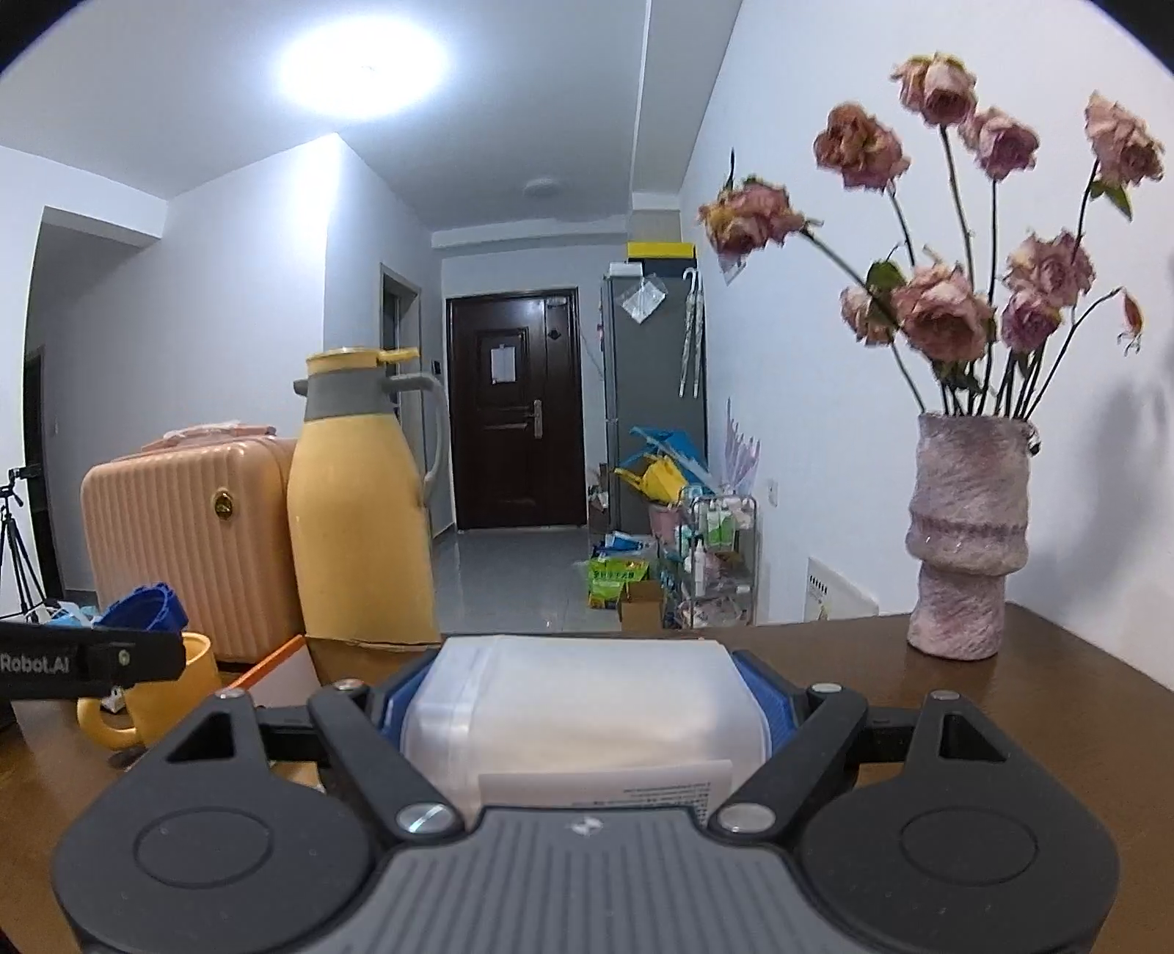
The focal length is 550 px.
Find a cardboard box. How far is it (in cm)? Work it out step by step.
Pixel: (642, 604)
Edges: (618, 606), (663, 606)
Size in pixels = 663 - 618 = 45 px
Physical size: about 17.7 cm
Depth = focal length * physical size / size in pixels = 550 * 17.7 / 45 = 216.3 cm
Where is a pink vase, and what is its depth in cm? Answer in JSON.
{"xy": [968, 508], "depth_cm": 40.6}
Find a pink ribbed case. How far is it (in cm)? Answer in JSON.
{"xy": [193, 518], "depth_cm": 43.6}
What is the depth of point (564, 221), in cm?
403.2
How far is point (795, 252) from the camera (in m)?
1.362
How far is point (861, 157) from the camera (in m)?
0.294
